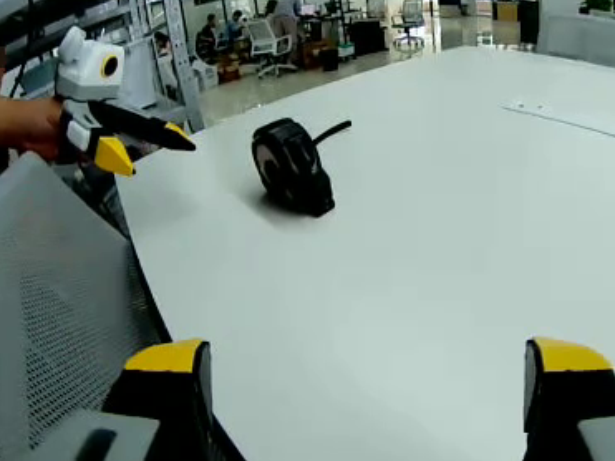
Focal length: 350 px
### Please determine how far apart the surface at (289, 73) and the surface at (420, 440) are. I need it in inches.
187.7 inches

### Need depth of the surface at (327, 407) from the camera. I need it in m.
0.190 metres

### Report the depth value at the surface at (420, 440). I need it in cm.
15.9 centimetres

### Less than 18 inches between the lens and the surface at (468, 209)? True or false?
true

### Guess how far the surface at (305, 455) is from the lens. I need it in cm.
16.7 centimetres

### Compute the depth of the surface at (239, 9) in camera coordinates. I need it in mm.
4831 millimetres

